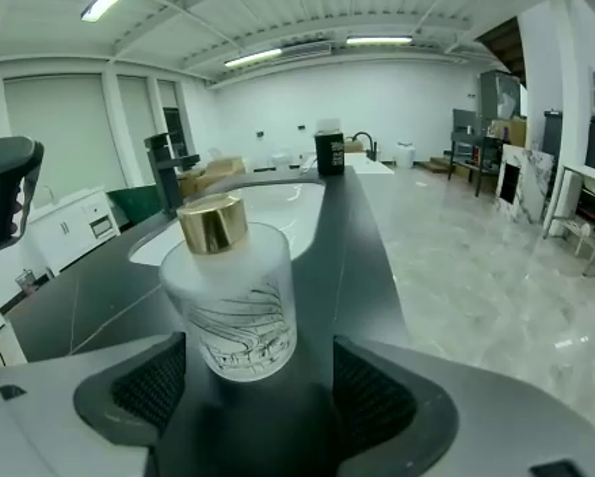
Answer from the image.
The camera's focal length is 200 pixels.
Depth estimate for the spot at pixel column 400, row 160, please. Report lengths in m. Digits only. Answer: 4.532
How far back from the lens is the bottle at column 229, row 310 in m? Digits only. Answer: 0.087
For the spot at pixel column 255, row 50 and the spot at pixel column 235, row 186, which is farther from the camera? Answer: spot at pixel column 255, row 50
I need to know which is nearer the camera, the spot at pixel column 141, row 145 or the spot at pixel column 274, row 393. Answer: spot at pixel column 274, row 393
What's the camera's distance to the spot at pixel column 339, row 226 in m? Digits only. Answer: 0.289
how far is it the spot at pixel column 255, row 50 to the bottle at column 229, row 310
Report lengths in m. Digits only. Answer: 5.131
